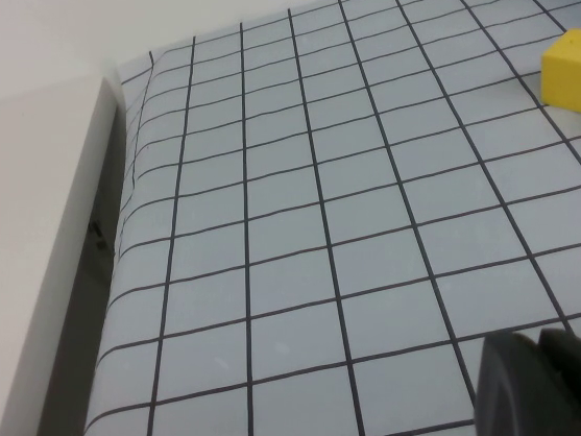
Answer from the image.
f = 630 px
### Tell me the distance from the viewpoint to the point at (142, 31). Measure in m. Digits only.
0.609

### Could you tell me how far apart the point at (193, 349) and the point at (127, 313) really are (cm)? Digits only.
5.4

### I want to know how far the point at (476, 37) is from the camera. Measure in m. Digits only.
0.479

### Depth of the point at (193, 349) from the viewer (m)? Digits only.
0.317

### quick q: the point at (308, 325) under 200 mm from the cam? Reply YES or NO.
NO.

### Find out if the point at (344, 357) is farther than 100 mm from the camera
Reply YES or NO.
YES.

